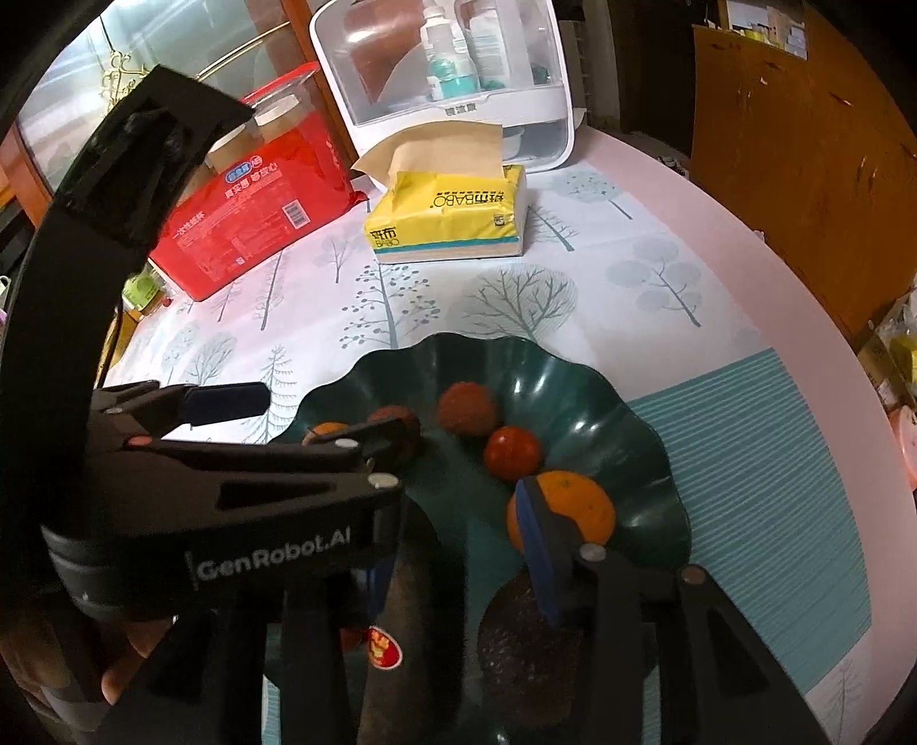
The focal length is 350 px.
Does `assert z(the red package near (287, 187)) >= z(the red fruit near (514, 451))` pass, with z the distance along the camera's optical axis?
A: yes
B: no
A
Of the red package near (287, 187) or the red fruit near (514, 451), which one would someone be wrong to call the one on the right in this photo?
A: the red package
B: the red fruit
A
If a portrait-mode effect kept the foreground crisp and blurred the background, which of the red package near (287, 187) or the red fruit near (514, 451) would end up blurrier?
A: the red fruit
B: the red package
B
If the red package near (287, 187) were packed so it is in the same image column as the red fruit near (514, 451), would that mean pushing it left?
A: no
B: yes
A
